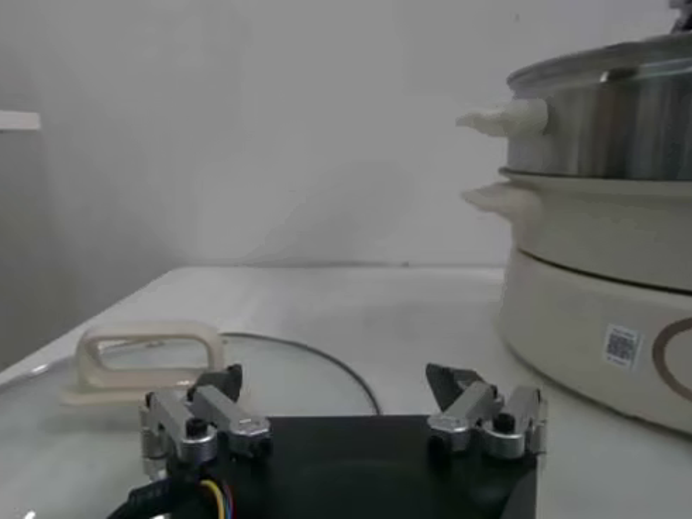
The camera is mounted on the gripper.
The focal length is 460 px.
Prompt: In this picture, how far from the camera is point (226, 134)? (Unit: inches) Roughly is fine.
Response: about 26 inches

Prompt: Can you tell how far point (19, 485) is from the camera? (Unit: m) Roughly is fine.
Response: about 0.23 metres

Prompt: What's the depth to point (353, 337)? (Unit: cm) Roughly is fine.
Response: about 44 centimetres

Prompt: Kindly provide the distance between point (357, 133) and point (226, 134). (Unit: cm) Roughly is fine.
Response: about 19 centimetres

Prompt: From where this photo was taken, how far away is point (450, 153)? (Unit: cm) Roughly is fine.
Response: about 65 centimetres

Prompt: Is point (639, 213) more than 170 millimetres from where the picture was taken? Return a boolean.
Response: true

